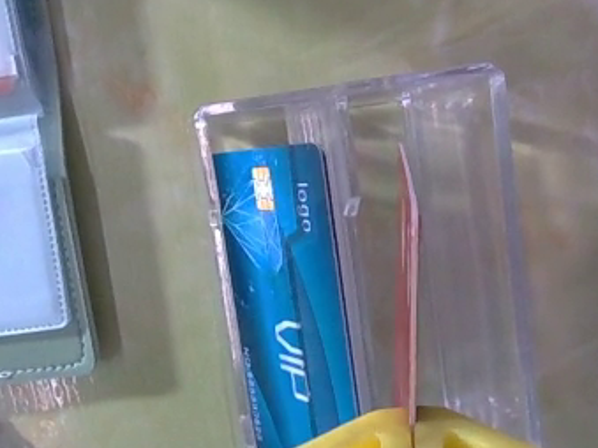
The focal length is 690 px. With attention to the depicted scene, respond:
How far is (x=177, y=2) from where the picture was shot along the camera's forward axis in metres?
0.20

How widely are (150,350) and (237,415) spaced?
0.03 m

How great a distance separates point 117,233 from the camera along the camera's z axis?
21.3 cm

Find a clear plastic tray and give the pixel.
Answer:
(484, 129)

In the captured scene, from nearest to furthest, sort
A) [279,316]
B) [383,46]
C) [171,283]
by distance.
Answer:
[279,316] < [383,46] < [171,283]

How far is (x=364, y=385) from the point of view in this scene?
199 millimetres

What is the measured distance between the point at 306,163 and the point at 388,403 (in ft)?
0.28

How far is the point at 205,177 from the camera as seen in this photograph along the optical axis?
0.670ft

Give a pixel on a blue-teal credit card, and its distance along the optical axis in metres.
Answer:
(281, 288), 0.165 metres

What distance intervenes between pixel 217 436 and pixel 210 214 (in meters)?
0.07

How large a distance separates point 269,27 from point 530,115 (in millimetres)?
79

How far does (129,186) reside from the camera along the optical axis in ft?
0.69

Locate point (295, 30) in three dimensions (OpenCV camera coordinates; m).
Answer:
(-0.001, -0.055, 0.195)

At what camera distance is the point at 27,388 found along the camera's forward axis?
225 mm

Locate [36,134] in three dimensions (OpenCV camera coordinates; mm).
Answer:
(-73, -25, 203)

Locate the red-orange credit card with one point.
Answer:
(406, 279)

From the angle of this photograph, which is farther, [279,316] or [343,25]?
[343,25]

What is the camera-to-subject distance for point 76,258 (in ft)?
0.69

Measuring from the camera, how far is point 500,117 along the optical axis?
0.616 ft

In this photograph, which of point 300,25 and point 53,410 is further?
point 53,410
